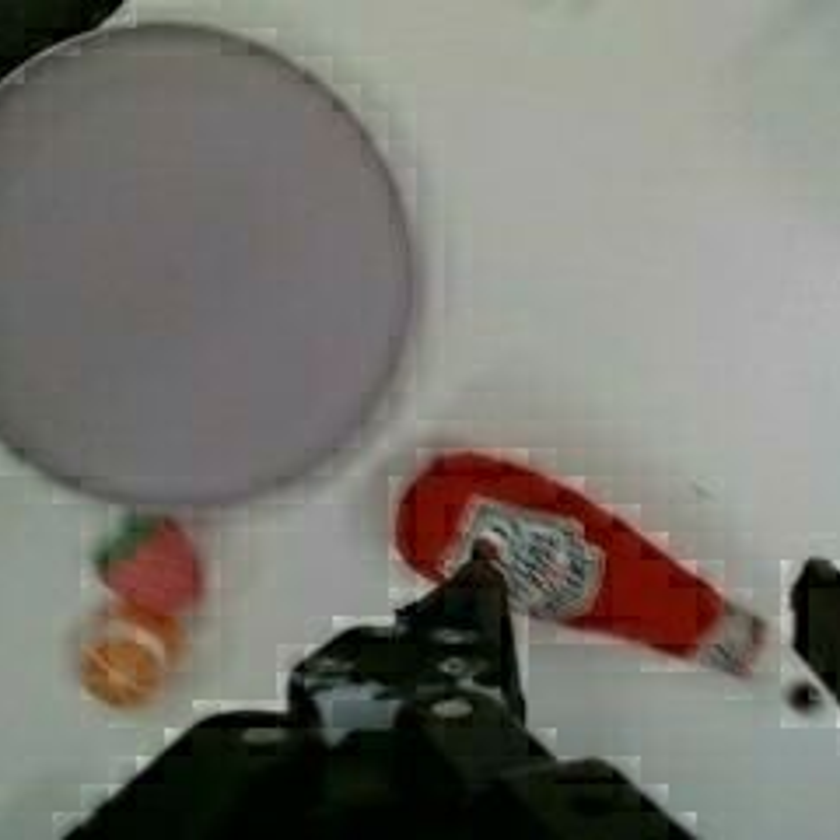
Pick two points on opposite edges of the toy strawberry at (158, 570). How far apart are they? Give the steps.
True size ≈ 5.4 cm
Edge pixels: (118, 529), (194, 606)
Apparent size = √((194 - 118)² + (606 - 529)²) = 108 px
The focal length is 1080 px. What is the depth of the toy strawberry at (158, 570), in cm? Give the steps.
Depth = focal length × true size / apparent size = 1080 × 5.4 / 108 = 54.0 cm
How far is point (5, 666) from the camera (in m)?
0.537
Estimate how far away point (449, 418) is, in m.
0.554
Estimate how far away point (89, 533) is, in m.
0.547
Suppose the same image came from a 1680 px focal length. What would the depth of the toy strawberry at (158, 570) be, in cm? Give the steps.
Depth = focal length × true size / apparent size = 1680 × 5.4 / 108 = 84.0 cm
